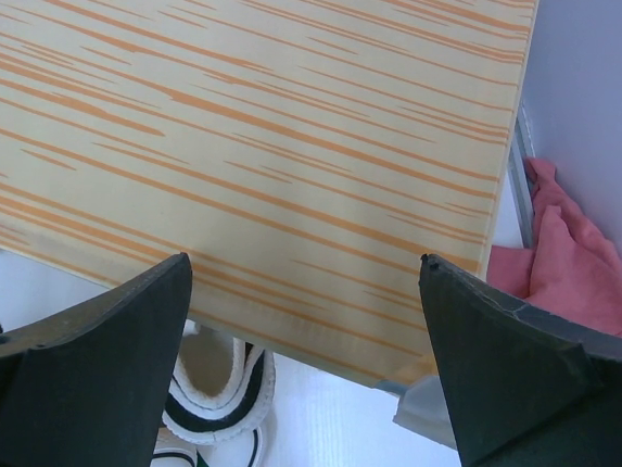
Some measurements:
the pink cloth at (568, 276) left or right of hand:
Right
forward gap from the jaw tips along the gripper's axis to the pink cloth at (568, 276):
15.2cm
